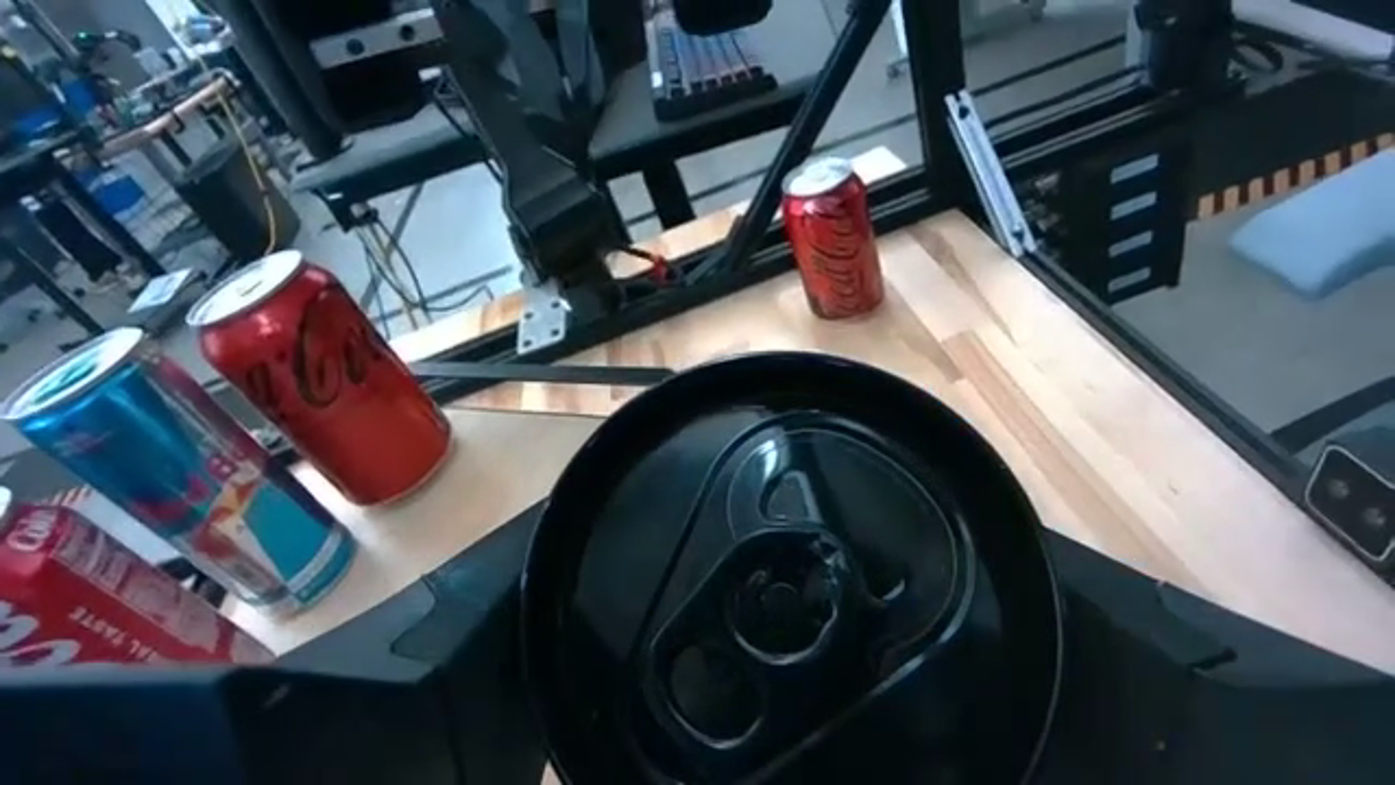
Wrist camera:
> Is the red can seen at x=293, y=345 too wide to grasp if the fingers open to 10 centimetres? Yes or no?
no
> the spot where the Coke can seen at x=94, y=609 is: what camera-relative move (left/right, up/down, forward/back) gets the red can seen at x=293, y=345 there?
left by 2 centimetres, down by 9 centimetres, back by 7 centimetres
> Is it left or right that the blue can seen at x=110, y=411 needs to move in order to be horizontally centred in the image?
right
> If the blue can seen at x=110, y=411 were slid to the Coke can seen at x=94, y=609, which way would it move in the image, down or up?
down
